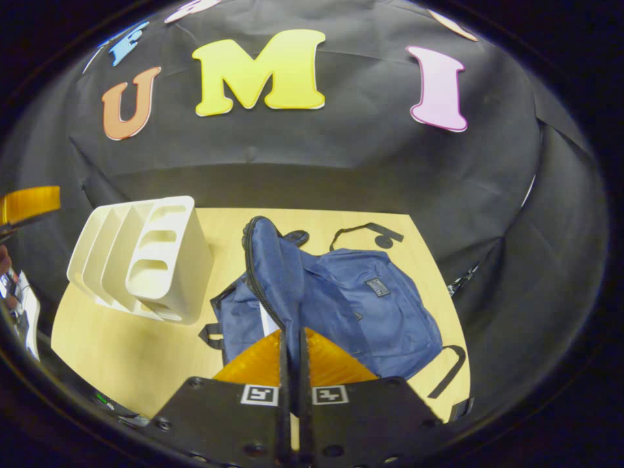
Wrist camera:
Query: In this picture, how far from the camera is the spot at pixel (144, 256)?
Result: 30.8 centimeters
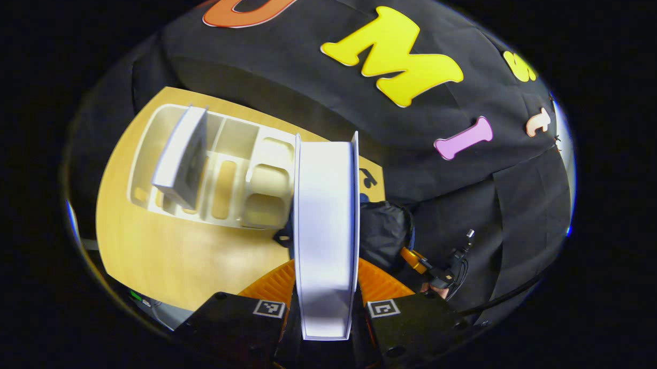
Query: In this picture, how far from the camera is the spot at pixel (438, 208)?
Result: 81.0 centimeters
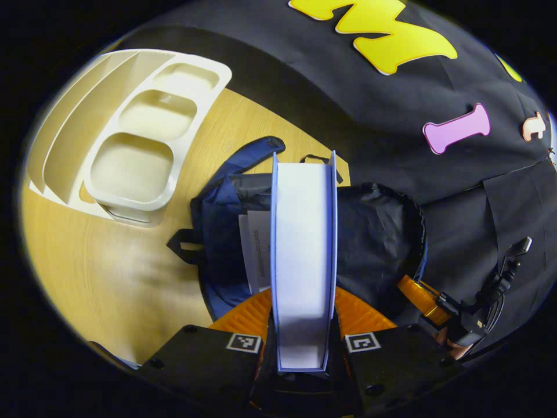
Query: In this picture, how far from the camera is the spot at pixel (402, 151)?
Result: 54.1 centimeters
